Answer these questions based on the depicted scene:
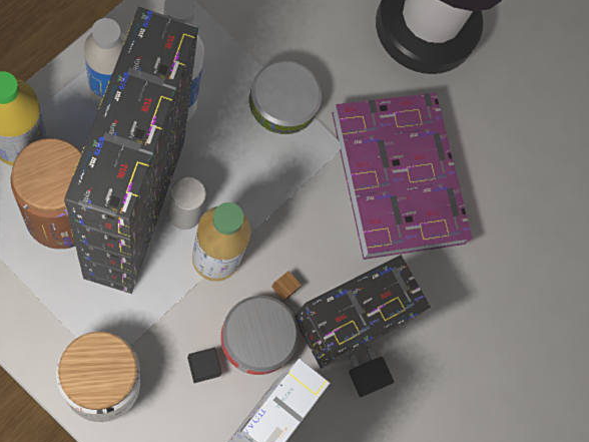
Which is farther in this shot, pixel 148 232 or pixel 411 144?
pixel 411 144

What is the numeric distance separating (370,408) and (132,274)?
1.017 feet

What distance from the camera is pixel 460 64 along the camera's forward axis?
120.5 centimetres

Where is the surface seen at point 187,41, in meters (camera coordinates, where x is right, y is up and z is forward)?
(-0.095, 0.160, 0.841)

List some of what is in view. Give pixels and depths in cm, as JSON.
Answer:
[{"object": "cube", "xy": [285, 286], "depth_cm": 106.8}, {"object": "cylinder", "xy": [186, 202], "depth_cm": 101.6}, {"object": "book", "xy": [401, 175], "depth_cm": 112.6}, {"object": "plug", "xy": [370, 374], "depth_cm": 105.8}]

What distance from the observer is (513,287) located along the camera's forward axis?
1.135 metres

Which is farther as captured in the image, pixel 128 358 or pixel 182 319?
pixel 182 319

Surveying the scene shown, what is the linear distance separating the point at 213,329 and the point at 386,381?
0.665ft

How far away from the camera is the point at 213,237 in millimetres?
953

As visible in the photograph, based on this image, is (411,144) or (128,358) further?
(411,144)

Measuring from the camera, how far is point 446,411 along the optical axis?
42.45 inches

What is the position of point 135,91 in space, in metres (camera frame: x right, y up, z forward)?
(-0.138, 0.113, 0.819)

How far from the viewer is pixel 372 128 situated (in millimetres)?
1138

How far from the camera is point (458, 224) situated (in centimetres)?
111.9

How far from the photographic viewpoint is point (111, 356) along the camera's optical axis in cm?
91.9

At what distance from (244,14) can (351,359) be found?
0.451 metres

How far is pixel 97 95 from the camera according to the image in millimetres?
1106

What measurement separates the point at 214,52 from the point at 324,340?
0.393 meters
